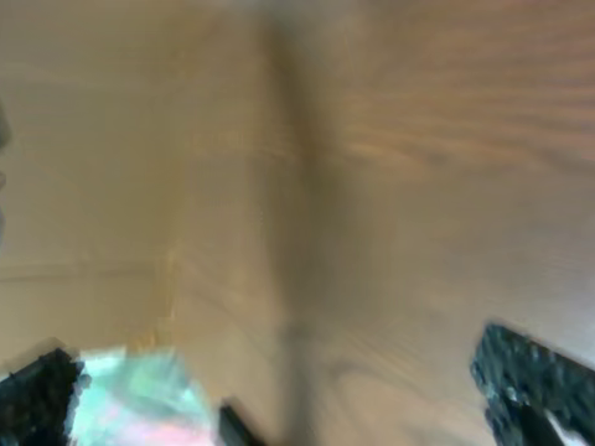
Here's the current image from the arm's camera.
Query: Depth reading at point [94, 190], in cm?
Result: 79.9 centimeters.
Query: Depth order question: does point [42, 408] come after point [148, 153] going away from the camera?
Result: No.
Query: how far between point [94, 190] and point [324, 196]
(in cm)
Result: 59.0 centimeters.
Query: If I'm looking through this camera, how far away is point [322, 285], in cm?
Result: 42.1 centimeters.
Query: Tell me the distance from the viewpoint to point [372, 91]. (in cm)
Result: 35.8 centimeters.
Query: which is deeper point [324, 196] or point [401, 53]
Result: Point [324, 196].
